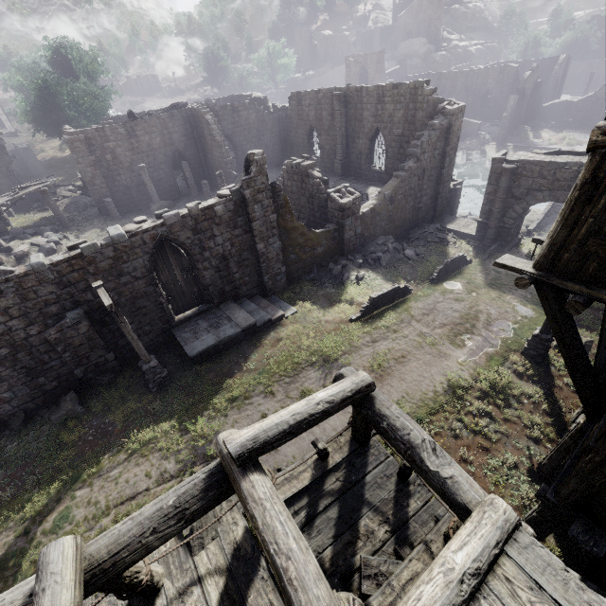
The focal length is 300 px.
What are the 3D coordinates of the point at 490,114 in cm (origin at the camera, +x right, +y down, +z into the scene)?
(3128, -3160, 5069)

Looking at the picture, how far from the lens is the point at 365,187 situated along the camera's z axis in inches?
1001

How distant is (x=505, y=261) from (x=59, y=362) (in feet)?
48.9

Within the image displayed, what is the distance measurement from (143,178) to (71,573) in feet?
91.0

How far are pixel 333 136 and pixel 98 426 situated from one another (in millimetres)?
28150

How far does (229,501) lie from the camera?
603 centimetres

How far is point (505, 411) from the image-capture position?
9.94 meters

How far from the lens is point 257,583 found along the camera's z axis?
5074mm

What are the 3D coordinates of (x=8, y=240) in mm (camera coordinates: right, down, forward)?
(-19803, -4164, 20344)

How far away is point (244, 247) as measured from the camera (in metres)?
14.4

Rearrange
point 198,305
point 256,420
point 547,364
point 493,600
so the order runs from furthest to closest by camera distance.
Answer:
1. point 198,305
2. point 547,364
3. point 256,420
4. point 493,600

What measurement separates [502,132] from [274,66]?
59.2 meters

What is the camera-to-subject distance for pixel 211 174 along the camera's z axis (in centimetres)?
2991

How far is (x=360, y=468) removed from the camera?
650 centimetres

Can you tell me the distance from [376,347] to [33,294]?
12431 millimetres

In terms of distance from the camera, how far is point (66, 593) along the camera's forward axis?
3129mm

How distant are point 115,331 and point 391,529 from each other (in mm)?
11796

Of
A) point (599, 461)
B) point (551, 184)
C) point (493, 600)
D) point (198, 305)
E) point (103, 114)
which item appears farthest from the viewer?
point (103, 114)

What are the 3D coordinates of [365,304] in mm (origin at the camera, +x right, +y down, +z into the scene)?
(2917, 66, 14039)

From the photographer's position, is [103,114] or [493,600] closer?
[493,600]

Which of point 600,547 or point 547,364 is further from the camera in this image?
point 547,364

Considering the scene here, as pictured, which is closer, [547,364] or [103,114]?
[547,364]

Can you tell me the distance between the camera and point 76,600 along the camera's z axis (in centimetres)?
313
